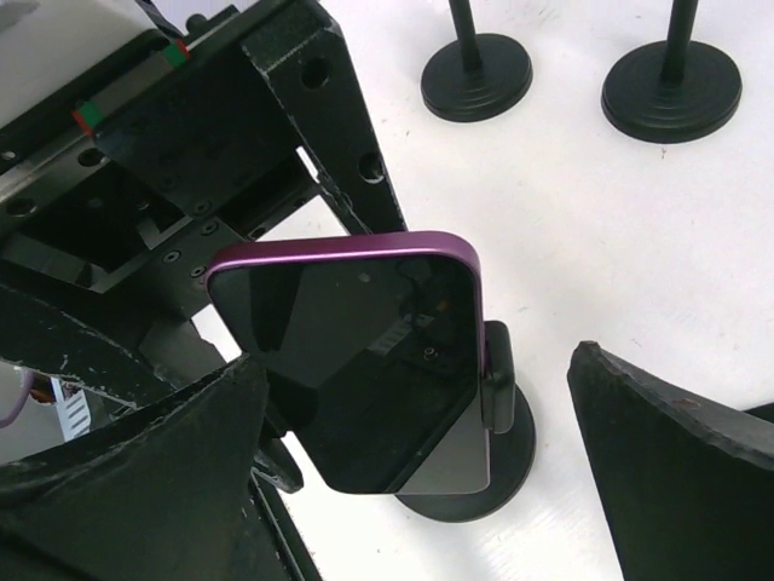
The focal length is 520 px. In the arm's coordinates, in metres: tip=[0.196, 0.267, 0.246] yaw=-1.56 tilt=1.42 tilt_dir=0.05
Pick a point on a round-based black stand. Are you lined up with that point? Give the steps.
Round-based black stand: pixel (513, 444)
Spot straight below the gripper: (426, 370)
Offset right in the picture: about 0.004 m
Offset up in the picture: about 0.029 m, ignoring height (the point only appears below the landing spot because of the viewpoint)
Picture right, in the arm's axes = (cos(yaw), sin(yaw)) = (cos(-1.56), sin(-1.56)) = (0.011, -1.000)
Picture up, in the arm's axes = (-sin(yaw), cos(yaw)) = (1.000, 0.011)
Move = offset right * picture right + offset up * picture up = 0.004 * (0.011, -1.000) + 0.029 * (1.000, 0.011) = (0.029, -0.004) m
New position = tip + move = (0.196, 0.267) + (0.029, -0.004) = (0.225, 0.263) m
Length of the move = sqrt(0.029^2 + (-0.004)^2) = 0.029 m
Lined up (within 0.02 m)? 0.029 >= 0.02, so no
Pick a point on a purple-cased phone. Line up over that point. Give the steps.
Purple-cased phone: pixel (394, 245)
Spot straight below the gripper: (426, 370)
Offset right in the picture: about 0.003 m
Offset up in the picture: about 0.016 m
Picture right, in the arm's axes = (cos(yaw), sin(yaw)) = (cos(-1.56), sin(-1.56)) = (0.011, -1.000)
Picture up, in the arm's axes = (-sin(yaw), cos(yaw)) = (1.000, 0.011)
Move = offset right * picture right + offset up * picture up = 0.003 * (0.011, -1.000) + 0.016 * (1.000, 0.011) = (0.016, -0.003) m
New position = tip + move = (0.196, 0.267) + (0.016, -0.003) = (0.212, 0.264) m
Length of the move = sqrt(0.016^2 + (-0.003)^2) = 0.016 m
Lined up to begin with (within 0.02 m)? 0.016 < 0.02, so yes
